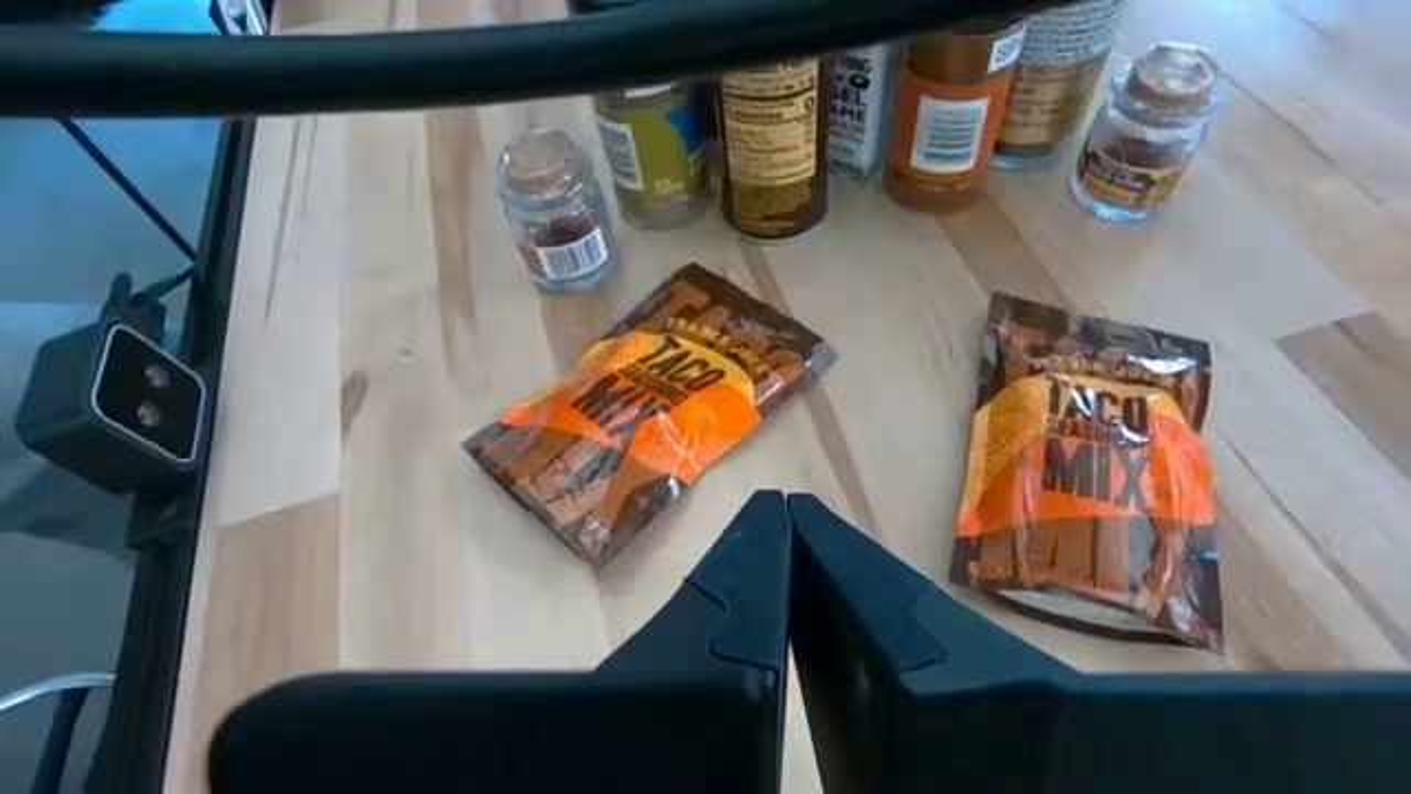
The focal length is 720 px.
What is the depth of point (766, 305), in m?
0.292
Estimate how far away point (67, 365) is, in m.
0.240
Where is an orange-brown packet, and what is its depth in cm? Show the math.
Location: (1085, 532)
Endpoints: (970, 452), (1212, 487)
Size in pixels = √((1212 - 970)² + (487 - 452)²) = 245 px
Actual size ≈ 7.6 cm
Distance = focal length × actual size / size in pixels = 720 × 7.6 / 245 = 22.3 cm
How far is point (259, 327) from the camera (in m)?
0.317
